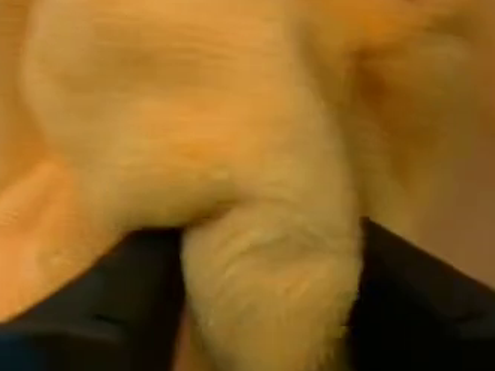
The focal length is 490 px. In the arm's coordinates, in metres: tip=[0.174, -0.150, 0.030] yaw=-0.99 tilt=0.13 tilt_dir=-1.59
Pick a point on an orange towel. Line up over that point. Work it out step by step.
Orange towel: at (259, 320)
Where the gripper would land: (261, 229)
Offset right in the image ≈ -0.007 m
Offset up in the image ≈ 0.007 m (measured in the arm's xy plane; from this camera angle, the point appears below the landing spot)
Image right, in the arm's axes = (cos(yaw), sin(yaw)) = (cos(-0.99), sin(-0.99)) = (0.549, -0.836)
Image up, in the arm's axes = (-sin(yaw), cos(yaw)) = (0.836, 0.549)
Move = offset right * image right + offset up * image up = -0.007 * (0.549, -0.836) + 0.007 * (0.836, 0.549) = (0.002, 0.010) m
Goal = tip + move = (0.174, -0.150) + (0.002, 0.010) = (0.176, -0.140) m
Length of the move = sqrt(0.002^2 + 0.010^2) = 0.010 m
Lined up already (within 0.02 m)? 0.010 < 0.02, so yes
